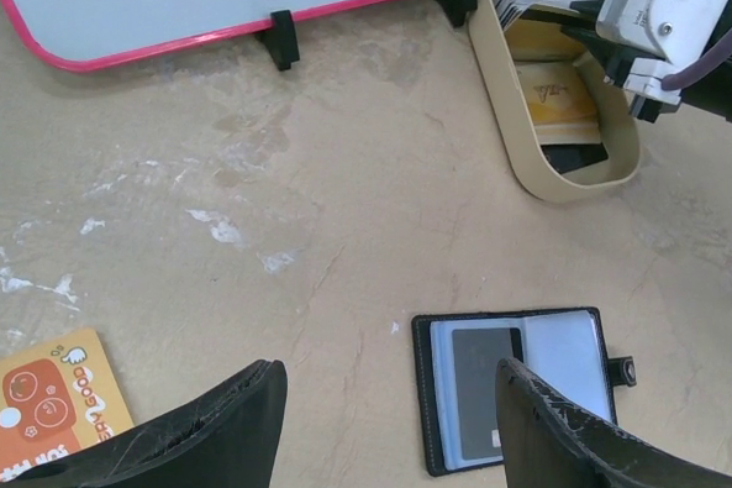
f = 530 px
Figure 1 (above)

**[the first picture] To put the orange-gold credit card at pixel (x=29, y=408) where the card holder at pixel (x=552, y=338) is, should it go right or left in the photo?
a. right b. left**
a.

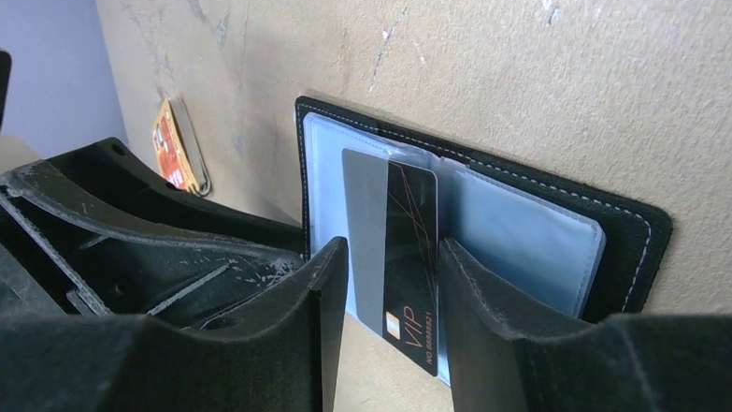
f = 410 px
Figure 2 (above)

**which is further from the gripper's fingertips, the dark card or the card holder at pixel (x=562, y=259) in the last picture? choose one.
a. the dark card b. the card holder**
b.

